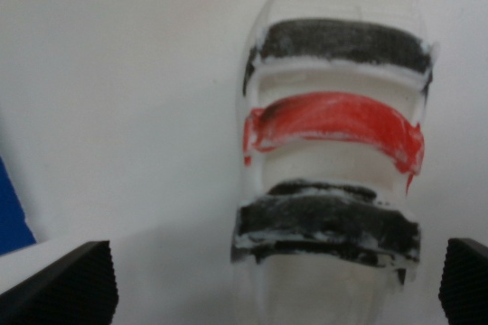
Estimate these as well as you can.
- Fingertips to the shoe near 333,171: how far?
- That's about 3 cm.
